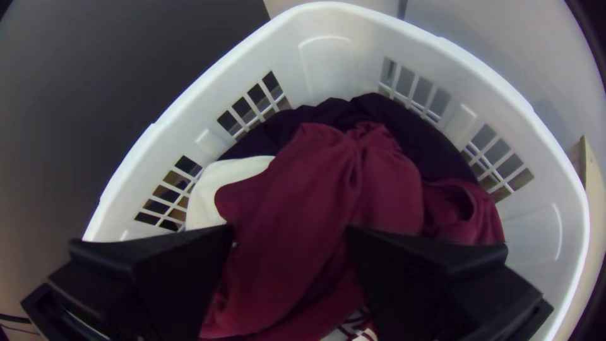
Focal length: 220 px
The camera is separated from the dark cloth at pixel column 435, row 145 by 0.186 m.
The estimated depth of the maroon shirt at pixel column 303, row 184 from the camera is 0.135 m.
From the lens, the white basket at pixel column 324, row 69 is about 0.240 m away.
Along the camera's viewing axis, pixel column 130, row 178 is 0.174 m out.
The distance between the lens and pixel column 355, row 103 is 0.235 m.
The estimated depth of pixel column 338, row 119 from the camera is 0.234 m.
